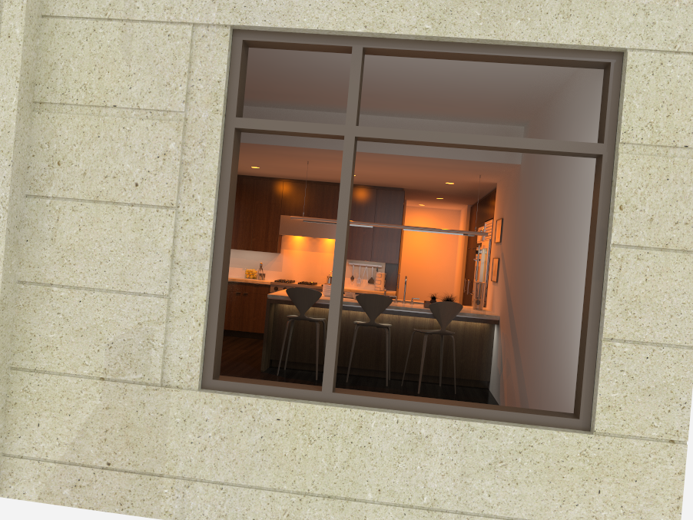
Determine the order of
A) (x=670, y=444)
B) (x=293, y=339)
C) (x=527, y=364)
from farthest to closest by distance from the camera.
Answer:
(x=293, y=339) → (x=527, y=364) → (x=670, y=444)

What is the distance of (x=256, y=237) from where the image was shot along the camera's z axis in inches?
436

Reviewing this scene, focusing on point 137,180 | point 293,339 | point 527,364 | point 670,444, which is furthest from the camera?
point 293,339

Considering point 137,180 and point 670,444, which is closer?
point 670,444

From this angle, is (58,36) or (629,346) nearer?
(629,346)

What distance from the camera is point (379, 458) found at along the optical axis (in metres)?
3.97

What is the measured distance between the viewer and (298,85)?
249 inches

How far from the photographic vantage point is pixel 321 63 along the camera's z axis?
5.50 m

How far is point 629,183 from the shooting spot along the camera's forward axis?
3.83 metres

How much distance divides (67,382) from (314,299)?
3.85 metres

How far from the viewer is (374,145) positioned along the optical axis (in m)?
7.39

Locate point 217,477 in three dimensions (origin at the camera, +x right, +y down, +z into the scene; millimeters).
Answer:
(-770, 1293, 4079)

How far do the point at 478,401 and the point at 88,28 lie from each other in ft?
17.5

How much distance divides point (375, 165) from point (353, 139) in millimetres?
4389

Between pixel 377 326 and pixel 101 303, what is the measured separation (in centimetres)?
417

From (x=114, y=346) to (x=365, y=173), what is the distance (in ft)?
19.0

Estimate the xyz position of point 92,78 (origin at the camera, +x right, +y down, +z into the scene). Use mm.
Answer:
(-1552, -1109, 4175)

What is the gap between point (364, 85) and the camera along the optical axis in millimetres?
6105

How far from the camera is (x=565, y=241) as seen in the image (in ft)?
16.3

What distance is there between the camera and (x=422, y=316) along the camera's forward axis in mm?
7888

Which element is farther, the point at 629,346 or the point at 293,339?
the point at 293,339

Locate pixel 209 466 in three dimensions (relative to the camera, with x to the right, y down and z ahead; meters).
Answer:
(-0.82, 1.23, 4.09)

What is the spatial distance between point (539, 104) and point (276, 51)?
252cm
